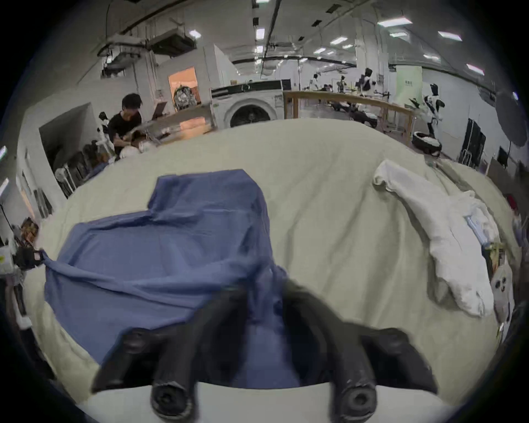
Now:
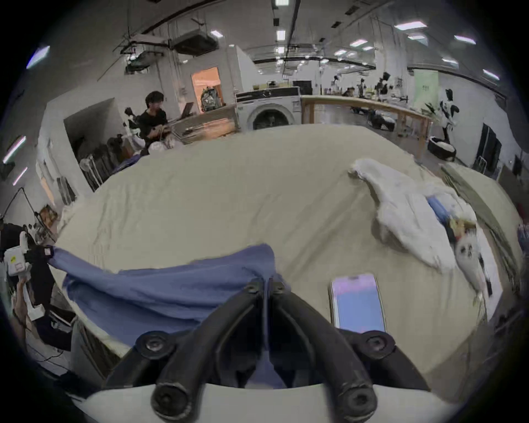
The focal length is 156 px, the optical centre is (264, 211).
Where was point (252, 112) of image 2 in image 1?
[229, 109]
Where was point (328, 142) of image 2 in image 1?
[327, 139]
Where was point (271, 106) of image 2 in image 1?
[250, 101]
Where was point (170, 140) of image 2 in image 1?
[141, 143]
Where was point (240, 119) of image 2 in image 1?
[216, 116]
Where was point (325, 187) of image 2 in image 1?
[349, 212]
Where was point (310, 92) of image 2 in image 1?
[290, 90]
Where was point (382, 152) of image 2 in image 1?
[393, 152]
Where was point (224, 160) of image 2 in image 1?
[190, 167]
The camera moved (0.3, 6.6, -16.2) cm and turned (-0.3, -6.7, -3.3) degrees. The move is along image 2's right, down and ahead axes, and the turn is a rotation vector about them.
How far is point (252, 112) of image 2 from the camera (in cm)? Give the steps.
Match in image 1: (229, 109)
Lens distortion: too large to triangulate
Depth by eye ≈ 129.1 cm
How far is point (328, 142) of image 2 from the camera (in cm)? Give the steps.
Match in image 1: (327, 139)
Lens distortion: too large to triangulate
Depth by eye ≈ 59.2 cm
